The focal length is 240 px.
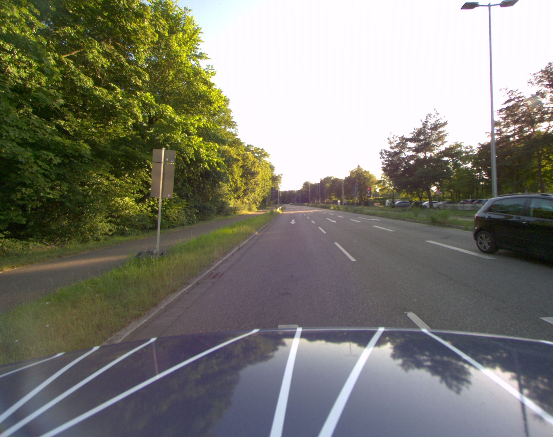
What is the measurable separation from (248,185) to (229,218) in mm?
13693

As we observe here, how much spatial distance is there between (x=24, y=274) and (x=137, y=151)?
7.18m

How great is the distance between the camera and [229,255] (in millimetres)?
8106

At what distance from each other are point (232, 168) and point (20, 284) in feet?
78.9

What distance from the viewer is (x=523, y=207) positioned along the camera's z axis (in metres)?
5.03

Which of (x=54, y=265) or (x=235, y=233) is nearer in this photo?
(x=54, y=265)

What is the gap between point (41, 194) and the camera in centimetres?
842

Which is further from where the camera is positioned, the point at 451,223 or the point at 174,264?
the point at 451,223

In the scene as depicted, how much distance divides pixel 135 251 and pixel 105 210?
3422 millimetres

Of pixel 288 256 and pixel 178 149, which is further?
pixel 178 149

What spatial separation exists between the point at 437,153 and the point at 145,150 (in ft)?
127

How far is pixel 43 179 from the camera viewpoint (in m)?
8.65

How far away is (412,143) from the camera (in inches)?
1493

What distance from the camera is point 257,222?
738 inches

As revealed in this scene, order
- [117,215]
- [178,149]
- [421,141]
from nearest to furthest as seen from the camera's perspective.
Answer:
[117,215]
[178,149]
[421,141]

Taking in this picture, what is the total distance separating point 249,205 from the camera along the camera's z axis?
43691 mm

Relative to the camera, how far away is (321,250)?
8.45 m

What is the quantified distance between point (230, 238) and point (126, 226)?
4.94 m

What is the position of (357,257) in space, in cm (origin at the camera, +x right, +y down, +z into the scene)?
(247, 116, 713)

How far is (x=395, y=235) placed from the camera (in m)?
10.9

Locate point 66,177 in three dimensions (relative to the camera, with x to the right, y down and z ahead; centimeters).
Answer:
(-694, -138, 884)

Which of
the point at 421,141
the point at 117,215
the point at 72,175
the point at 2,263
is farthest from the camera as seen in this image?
the point at 421,141

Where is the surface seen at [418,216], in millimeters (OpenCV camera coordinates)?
(10243, -121, 16500)
